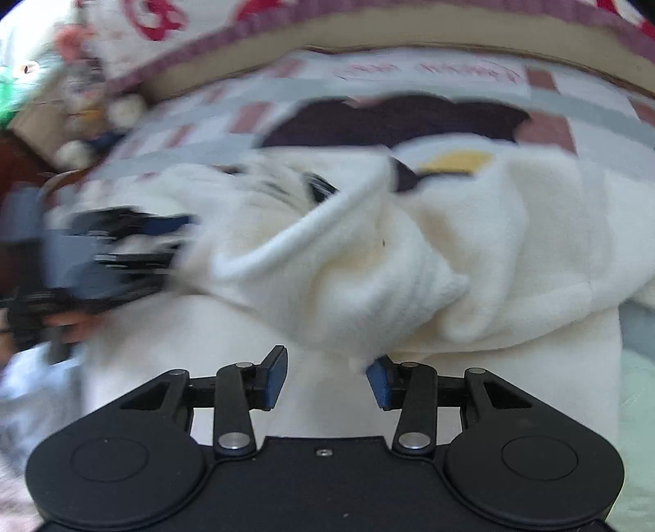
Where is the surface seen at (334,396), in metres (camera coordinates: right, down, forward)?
(0.007, 0.069, 0.175)

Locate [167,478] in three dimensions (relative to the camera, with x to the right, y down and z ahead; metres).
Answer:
(-0.028, 0.036, 0.042)

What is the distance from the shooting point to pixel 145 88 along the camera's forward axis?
24.89 inches

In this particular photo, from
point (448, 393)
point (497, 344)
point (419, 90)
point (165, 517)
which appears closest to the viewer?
point (165, 517)

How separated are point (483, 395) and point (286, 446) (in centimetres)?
5.5

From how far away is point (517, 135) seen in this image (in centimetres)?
23.6

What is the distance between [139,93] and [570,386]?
1071mm

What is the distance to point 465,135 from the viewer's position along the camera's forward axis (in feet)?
0.843

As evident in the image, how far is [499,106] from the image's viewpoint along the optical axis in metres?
0.262

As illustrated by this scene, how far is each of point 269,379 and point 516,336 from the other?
132 mm

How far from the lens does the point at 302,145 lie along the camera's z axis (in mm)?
332

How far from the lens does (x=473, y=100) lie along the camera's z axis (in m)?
0.280

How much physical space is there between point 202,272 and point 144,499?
219 millimetres

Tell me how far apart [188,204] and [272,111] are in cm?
21.9

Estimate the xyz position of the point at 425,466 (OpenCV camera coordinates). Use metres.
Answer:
(0.020, 0.036, 0.049)

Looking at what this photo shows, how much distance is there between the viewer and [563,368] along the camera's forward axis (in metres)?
0.142

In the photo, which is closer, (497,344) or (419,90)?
(497,344)

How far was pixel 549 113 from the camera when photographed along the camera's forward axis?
235 millimetres

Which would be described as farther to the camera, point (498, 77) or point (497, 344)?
point (498, 77)

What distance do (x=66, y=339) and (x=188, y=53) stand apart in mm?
647

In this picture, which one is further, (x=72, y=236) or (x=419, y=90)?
(x=419, y=90)

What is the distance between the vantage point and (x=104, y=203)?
1.688ft

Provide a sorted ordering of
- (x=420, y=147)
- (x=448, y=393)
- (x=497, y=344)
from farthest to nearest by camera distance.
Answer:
1. (x=420, y=147)
2. (x=497, y=344)
3. (x=448, y=393)
